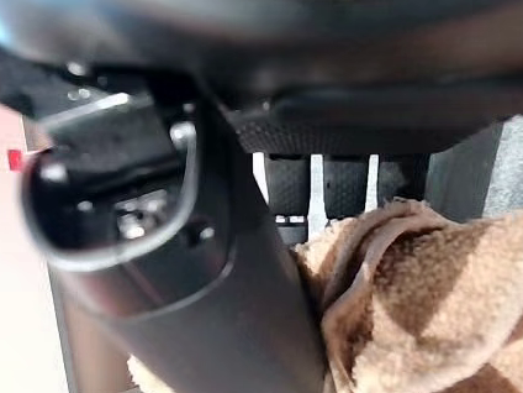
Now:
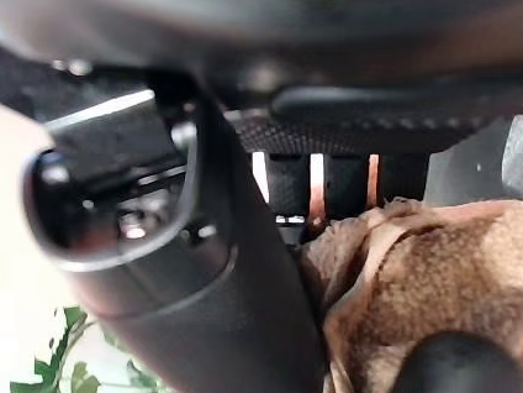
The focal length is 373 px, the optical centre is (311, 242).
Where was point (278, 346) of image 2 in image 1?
on the gripper
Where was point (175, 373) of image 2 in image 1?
on the gripper
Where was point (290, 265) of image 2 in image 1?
on the gripper
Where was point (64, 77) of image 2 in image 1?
on the gripper
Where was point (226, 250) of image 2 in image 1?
on the gripper
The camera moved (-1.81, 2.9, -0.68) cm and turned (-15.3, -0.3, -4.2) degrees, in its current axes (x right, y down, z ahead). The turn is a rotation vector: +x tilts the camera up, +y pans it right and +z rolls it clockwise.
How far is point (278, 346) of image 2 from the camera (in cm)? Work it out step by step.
Match in image 1: it moves with the camera, so can't triangulate
Estimated depth ≈ 7.8 cm
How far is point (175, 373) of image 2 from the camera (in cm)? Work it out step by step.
Match in image 1: it moves with the camera, so can't triangulate
Estimated depth ≈ 7.4 cm
